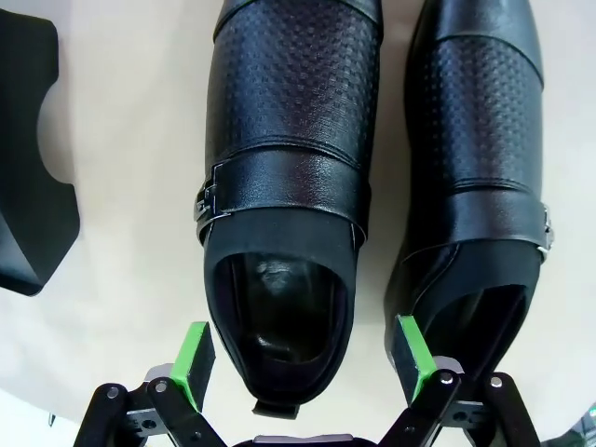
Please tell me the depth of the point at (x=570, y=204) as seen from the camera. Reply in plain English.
Approximately 200 millimetres.
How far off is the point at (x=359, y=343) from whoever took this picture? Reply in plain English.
Estimated at 266 millimetres.
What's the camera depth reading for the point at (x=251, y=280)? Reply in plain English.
About 151 millimetres.
